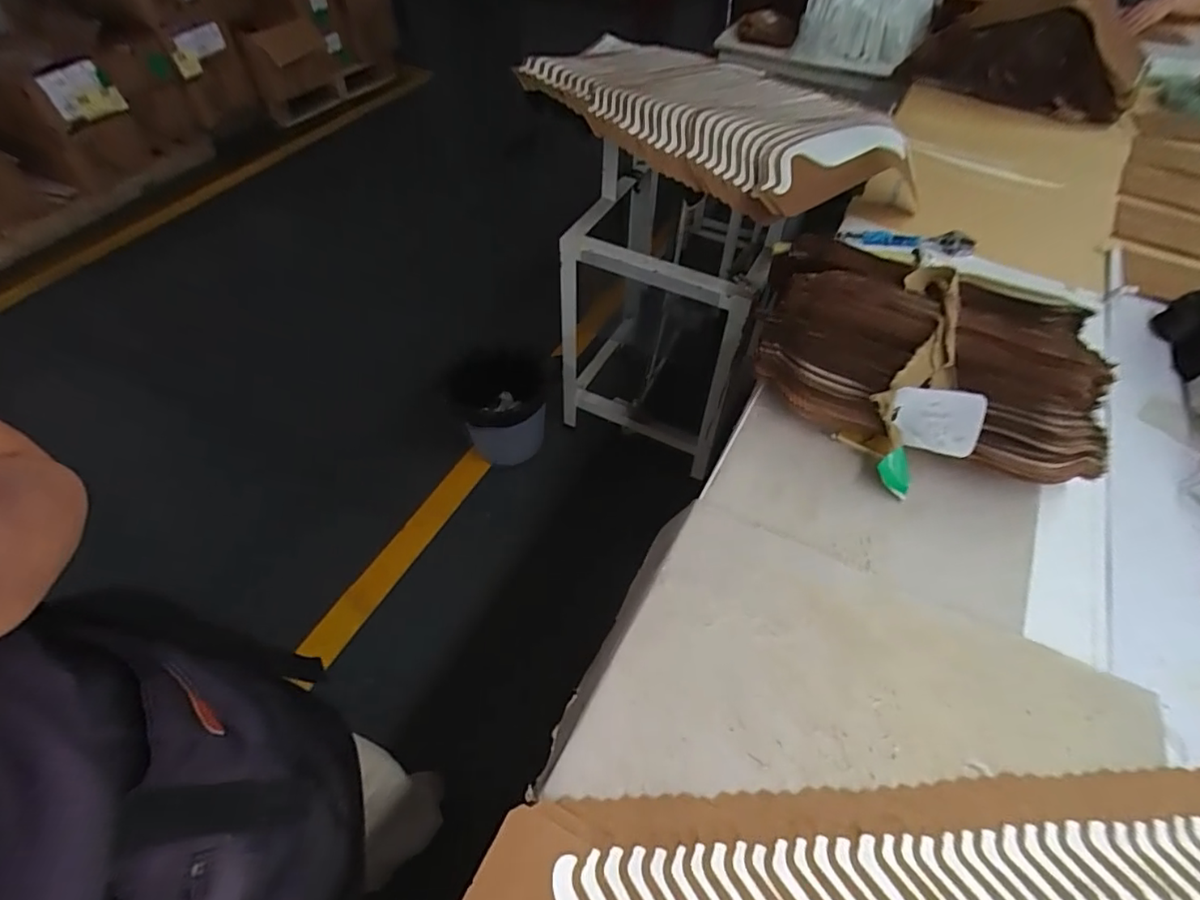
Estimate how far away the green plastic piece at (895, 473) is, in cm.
68.1
